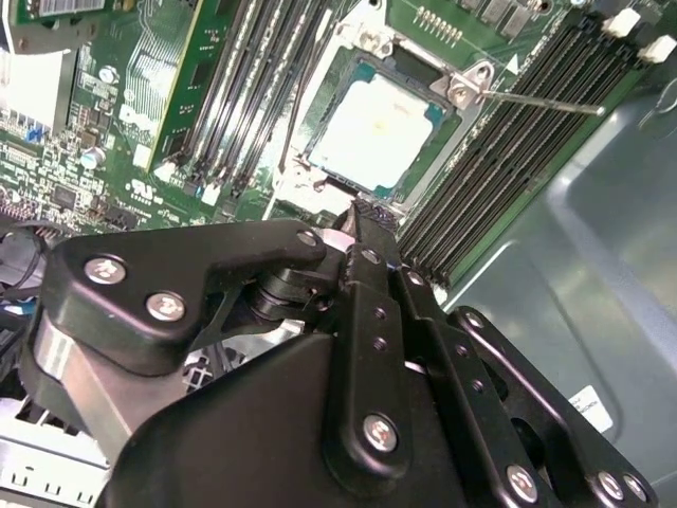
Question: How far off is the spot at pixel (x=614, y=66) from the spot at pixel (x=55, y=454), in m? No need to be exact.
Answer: Somewhere around 0.34 m.

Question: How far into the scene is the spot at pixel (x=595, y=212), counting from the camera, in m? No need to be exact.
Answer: It's roughly 0.18 m from the lens.

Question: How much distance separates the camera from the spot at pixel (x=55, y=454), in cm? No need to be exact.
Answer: Its depth is about 23 cm.

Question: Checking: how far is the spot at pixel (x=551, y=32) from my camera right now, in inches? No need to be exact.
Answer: Depth: 7 in.

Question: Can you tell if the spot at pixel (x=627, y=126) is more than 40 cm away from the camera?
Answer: no

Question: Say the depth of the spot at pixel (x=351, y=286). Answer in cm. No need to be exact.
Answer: Around 10 cm.

